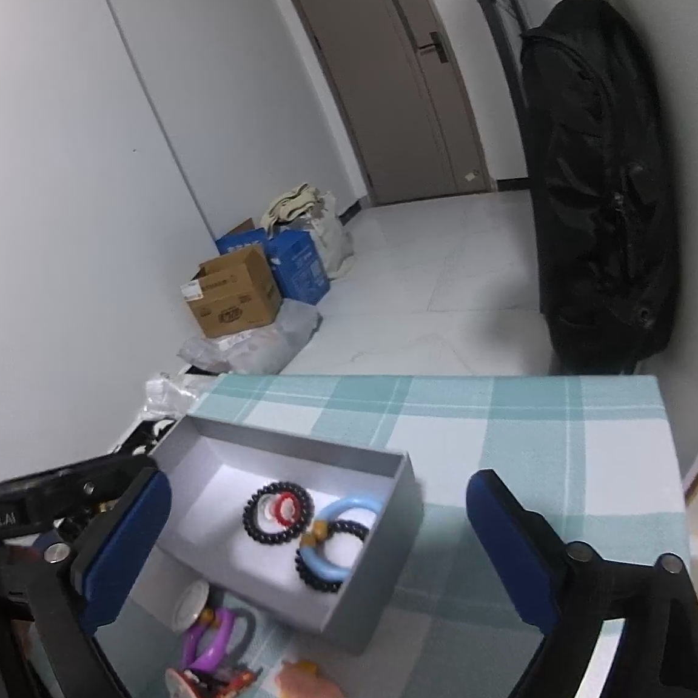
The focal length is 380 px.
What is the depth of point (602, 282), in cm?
29.8
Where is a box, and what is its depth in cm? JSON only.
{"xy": [231, 296], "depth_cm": 114.2}
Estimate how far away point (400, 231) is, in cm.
186.4
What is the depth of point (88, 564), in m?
0.060
